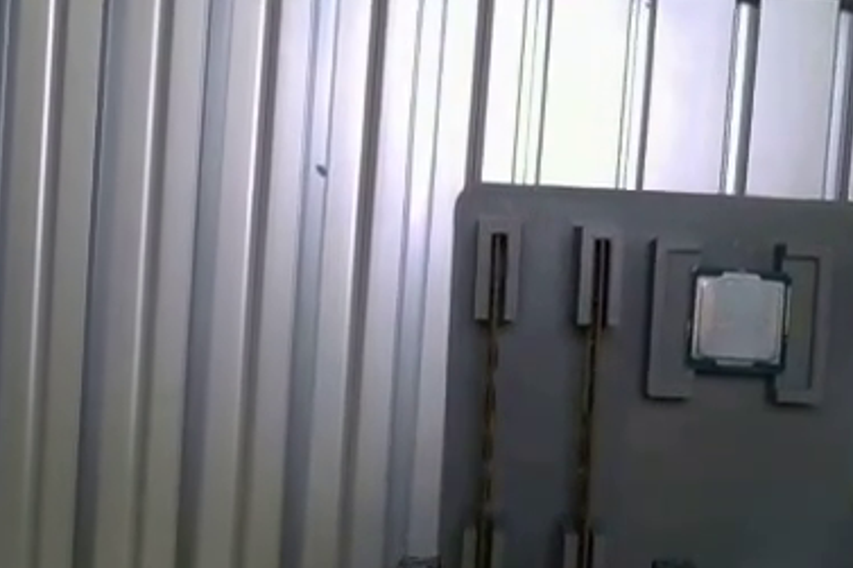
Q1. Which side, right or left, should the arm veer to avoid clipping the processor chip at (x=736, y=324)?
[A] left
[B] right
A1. A

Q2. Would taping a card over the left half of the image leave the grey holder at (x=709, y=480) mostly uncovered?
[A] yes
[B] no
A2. A

